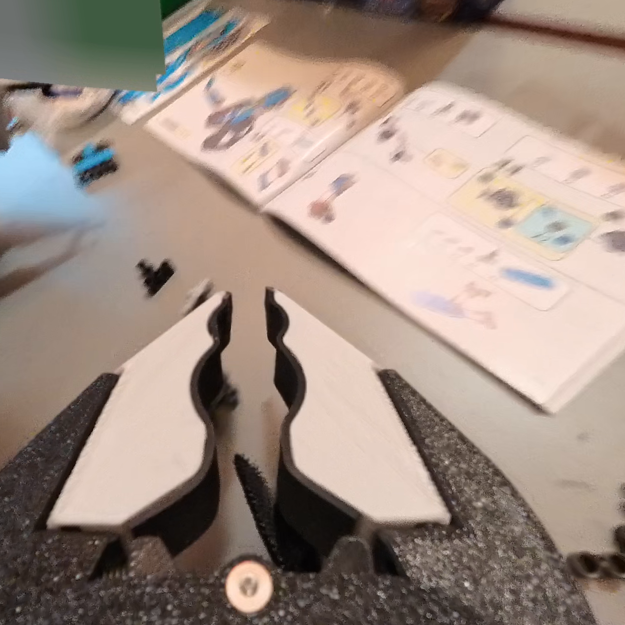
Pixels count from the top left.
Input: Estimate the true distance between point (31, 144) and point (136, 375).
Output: 43.4 centimeters
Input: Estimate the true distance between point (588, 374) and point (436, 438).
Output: 11.5 centimeters
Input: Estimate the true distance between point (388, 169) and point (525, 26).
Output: 16.0 centimeters
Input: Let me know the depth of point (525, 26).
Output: 29.9 centimeters
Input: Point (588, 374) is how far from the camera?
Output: 16.5 centimeters
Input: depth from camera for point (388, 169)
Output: 23.4 centimeters
